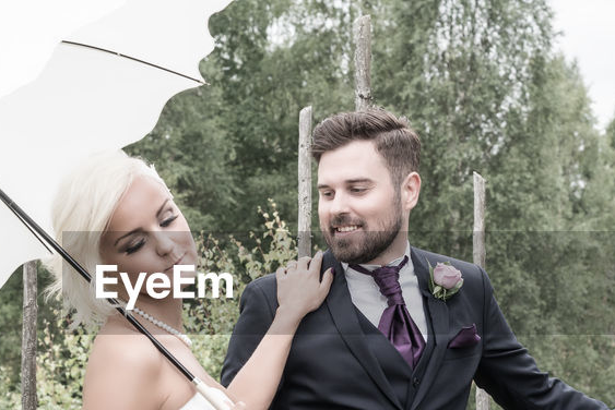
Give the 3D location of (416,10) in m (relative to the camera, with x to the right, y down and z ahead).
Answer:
(1.93, -3.44, 21.71)

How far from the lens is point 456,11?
21853mm

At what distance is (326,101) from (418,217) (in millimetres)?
2681

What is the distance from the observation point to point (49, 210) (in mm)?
2604

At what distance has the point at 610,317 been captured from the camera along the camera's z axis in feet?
81.0

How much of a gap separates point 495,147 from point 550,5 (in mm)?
2928

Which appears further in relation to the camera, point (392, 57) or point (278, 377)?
point (392, 57)

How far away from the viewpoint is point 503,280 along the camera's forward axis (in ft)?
67.2

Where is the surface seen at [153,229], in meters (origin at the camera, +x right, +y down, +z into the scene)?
(-0.30, 0.05, 2.37)

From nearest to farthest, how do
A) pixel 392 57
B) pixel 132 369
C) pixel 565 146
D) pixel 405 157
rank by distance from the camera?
1. pixel 132 369
2. pixel 405 157
3. pixel 392 57
4. pixel 565 146

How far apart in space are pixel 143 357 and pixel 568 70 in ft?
109

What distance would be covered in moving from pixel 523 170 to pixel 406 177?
60.8 feet

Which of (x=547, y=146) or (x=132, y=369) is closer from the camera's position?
(x=132, y=369)

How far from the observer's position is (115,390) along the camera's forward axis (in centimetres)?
223

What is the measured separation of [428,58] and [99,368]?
19718mm

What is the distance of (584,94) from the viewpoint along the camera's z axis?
103 feet

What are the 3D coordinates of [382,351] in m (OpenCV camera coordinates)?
(0.17, 0.34, 2.76)

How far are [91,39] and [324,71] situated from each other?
19.2 metres

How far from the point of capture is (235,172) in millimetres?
22195

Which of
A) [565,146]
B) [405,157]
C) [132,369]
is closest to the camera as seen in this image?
[132,369]

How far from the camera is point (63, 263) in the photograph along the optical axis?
244 centimetres

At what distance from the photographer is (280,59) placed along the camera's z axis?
2232cm
